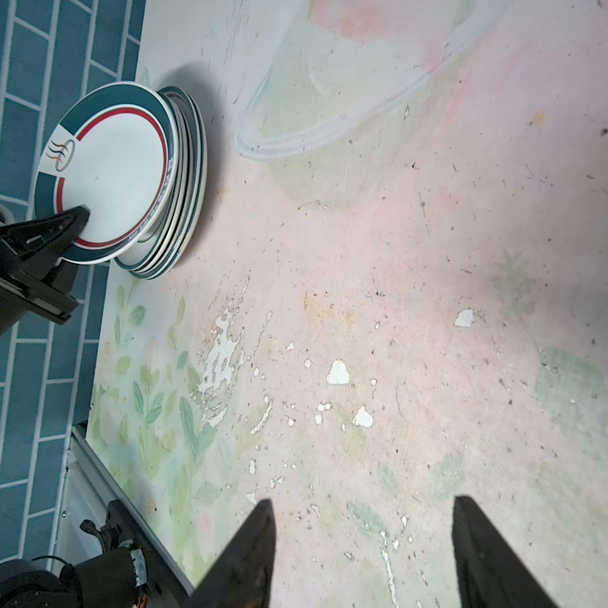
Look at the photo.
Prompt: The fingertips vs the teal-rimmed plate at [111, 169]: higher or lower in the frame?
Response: Lower.

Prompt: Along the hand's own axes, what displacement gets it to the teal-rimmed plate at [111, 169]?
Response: 270 millimetres left / 55 millimetres up / 336 millimetres forward.

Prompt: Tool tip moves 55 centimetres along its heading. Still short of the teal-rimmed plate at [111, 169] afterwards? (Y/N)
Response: N.

